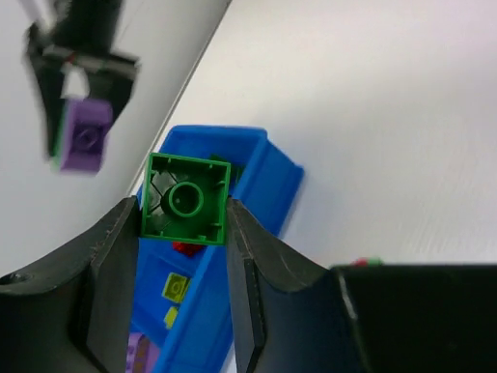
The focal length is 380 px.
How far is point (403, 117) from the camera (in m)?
0.388
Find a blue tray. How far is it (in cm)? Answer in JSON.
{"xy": [194, 348], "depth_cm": 37.6}
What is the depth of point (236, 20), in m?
0.771
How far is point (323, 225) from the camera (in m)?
0.395
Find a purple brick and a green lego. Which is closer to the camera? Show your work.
Purple brick: at (87, 122), depth ≈ 31.2 cm
Green lego: at (186, 188), depth ≈ 14.3 cm
Depths: 14.3 < 31.2
Answer: green lego
